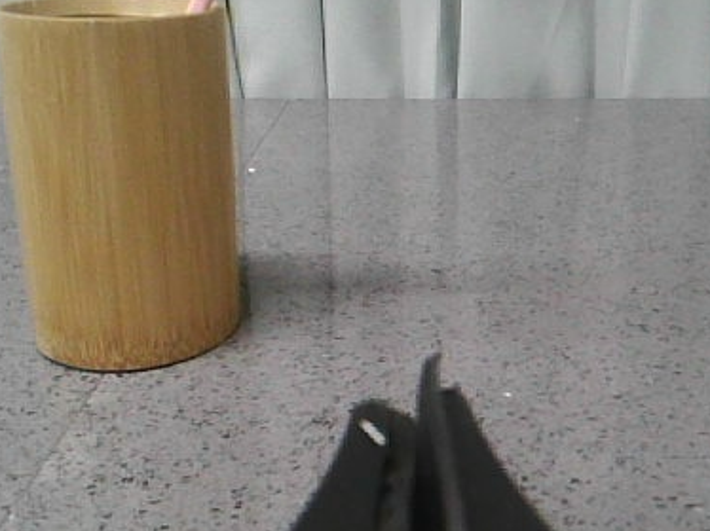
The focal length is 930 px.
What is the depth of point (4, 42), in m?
0.319
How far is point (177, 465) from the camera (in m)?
0.294
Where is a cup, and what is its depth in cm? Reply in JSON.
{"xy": [111, 78], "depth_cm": 31.3}
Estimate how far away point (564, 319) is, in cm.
38.7
